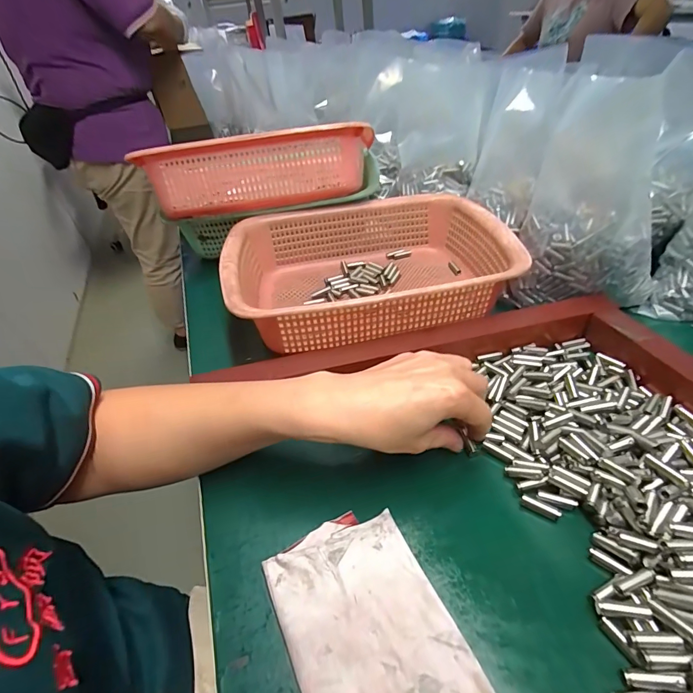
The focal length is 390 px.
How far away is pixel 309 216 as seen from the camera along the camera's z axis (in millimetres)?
499

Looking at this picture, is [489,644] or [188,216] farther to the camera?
[188,216]

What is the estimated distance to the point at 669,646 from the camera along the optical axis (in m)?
0.191

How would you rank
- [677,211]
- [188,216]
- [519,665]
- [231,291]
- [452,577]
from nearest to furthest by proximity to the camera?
[519,665] < [452,577] < [231,291] < [677,211] < [188,216]

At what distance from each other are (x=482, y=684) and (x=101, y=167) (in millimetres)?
1329

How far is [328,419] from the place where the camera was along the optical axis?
242mm

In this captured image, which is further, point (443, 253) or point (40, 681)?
point (443, 253)

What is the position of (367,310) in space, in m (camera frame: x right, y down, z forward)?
(0.019, -0.033, 0.355)

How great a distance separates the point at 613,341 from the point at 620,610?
0.232 m

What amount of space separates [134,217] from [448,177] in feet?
3.619

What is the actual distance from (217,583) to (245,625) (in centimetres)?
3.2

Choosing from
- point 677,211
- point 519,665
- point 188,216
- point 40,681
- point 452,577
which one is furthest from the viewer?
point 188,216

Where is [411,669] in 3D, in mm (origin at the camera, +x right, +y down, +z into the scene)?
(34, 168, 204)

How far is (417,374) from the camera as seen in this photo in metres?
0.255

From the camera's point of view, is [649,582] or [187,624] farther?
[187,624]

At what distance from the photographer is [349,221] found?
509 mm

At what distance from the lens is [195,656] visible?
1.140 ft

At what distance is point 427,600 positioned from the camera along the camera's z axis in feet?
0.748

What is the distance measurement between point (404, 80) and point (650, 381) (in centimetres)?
53.8

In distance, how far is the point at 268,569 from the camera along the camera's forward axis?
24.3 cm

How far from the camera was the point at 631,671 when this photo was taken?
19.1 cm

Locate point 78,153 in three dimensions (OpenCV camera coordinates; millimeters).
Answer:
(-708, -511, 1068)

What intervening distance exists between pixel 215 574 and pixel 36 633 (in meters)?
0.100
